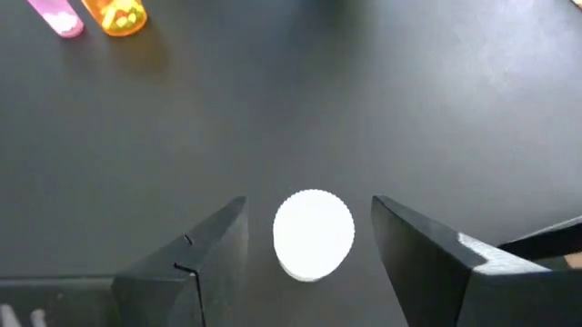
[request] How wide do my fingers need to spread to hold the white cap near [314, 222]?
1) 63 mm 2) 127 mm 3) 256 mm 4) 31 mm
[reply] 4) 31 mm
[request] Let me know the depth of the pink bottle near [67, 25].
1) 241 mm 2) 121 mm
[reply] 1) 241 mm
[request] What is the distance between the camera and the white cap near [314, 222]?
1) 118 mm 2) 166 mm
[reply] 1) 118 mm
